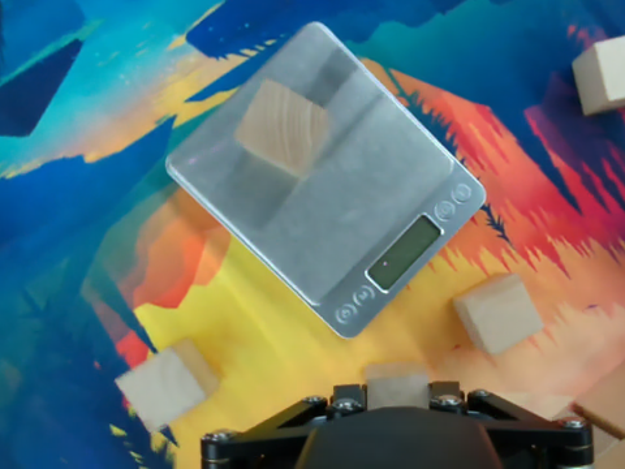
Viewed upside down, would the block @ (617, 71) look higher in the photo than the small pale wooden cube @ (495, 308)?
No.
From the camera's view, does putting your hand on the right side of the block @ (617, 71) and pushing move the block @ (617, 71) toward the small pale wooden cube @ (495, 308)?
Yes.
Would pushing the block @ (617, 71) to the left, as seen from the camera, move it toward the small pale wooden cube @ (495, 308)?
Yes.
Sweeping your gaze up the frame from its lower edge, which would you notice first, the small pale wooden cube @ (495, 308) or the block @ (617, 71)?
The small pale wooden cube.
